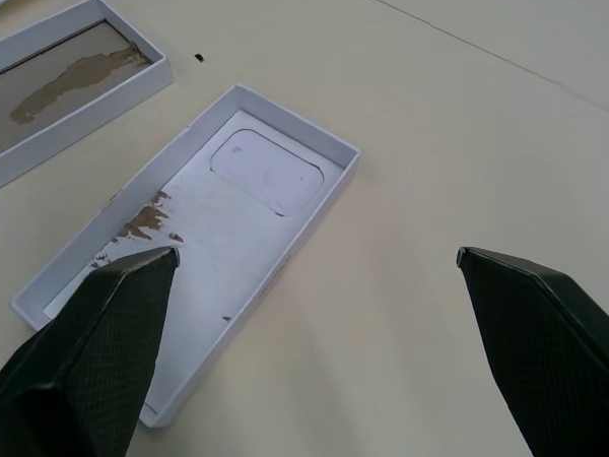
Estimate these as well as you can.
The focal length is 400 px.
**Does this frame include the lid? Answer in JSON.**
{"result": true}

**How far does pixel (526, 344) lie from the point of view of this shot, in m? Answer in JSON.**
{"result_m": 0.074}

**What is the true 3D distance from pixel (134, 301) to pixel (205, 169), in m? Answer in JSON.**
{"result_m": 0.200}

